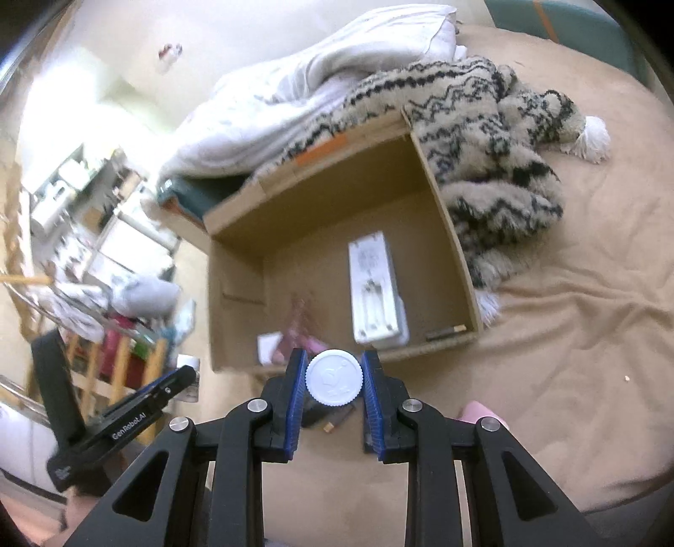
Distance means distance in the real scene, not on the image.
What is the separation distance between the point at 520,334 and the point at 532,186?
0.483 feet

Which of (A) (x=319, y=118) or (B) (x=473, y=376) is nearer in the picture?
(B) (x=473, y=376)

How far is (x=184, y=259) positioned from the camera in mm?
2139

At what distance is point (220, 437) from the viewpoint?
0.217 ft

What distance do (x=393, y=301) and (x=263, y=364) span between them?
0.654ft

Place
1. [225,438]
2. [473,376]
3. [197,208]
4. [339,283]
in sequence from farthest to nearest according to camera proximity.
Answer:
[197,208]
[339,283]
[473,376]
[225,438]

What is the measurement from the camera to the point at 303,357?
0.362ft

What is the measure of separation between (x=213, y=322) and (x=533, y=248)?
14.96 inches

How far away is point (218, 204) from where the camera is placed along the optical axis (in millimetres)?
639

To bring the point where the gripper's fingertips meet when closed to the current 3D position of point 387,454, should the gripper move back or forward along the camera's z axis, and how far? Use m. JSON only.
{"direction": "back", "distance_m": 0.066}

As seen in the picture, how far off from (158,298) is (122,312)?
33.1 centimetres

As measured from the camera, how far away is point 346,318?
30.6cm

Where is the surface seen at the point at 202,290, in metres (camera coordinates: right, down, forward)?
(-0.902, -0.008, 1.599)

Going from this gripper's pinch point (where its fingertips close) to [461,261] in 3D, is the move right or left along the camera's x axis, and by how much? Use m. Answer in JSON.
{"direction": "right", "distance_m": 0.085}

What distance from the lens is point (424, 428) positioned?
6.6cm

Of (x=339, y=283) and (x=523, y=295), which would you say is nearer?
(x=523, y=295)

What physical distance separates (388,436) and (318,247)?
30.3 centimetres

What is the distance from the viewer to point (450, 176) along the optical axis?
259 millimetres

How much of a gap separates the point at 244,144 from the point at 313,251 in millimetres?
388

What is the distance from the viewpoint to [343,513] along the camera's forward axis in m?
0.20

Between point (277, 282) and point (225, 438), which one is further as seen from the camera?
point (277, 282)

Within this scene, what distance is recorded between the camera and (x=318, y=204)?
29.5 cm

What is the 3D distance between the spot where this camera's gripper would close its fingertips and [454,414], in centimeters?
15.1

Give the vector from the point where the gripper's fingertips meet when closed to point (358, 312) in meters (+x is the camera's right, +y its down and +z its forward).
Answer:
(0.022, -0.016, 0.126)

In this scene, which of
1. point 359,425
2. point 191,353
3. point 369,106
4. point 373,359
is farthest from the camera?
point 191,353

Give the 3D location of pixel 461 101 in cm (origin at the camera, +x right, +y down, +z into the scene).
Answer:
(18.0, -27.2, 26.3)

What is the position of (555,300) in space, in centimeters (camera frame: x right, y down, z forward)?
(21.2, 0.8, 18.3)
